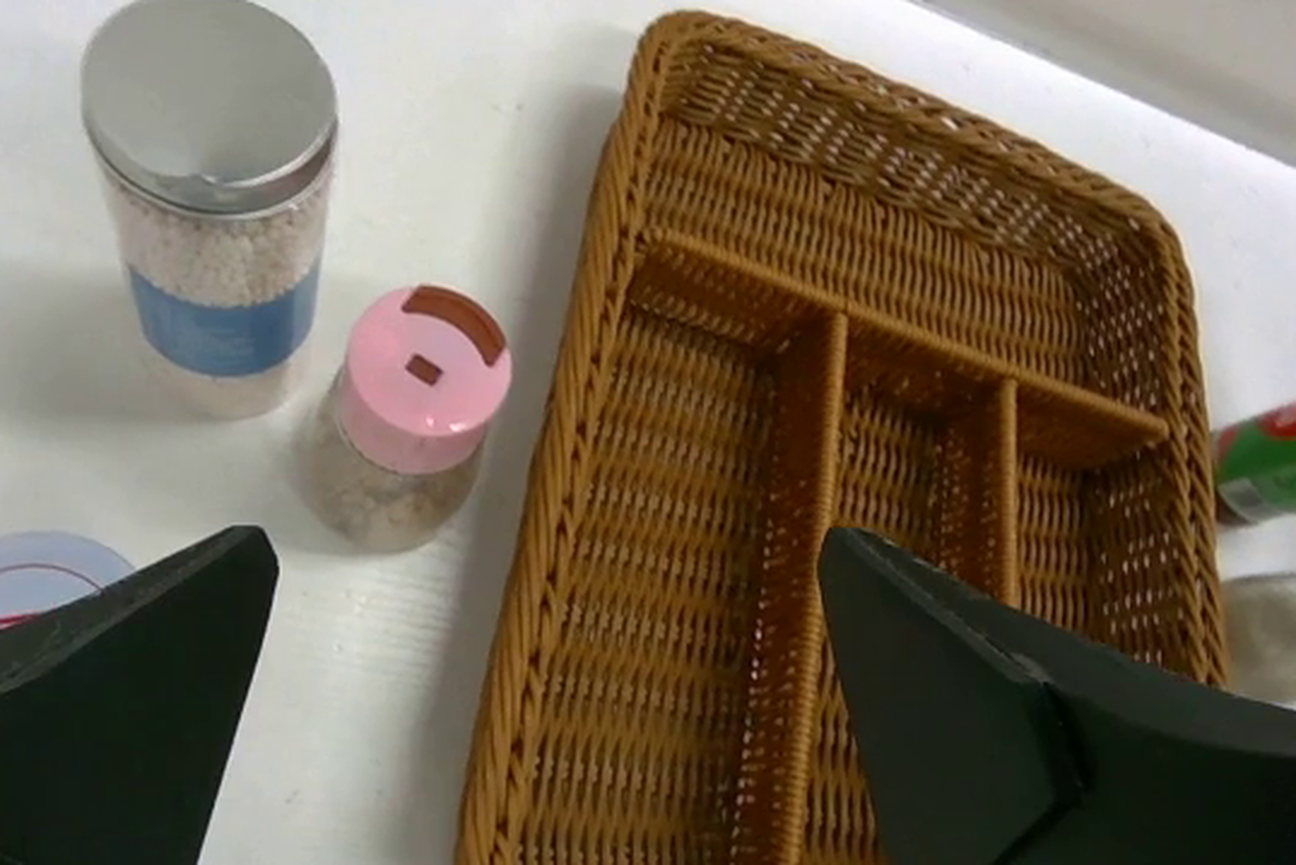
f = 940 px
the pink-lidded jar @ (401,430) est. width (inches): 2
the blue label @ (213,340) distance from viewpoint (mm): 286
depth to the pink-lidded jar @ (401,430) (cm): 26
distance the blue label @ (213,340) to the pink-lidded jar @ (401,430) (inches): 3
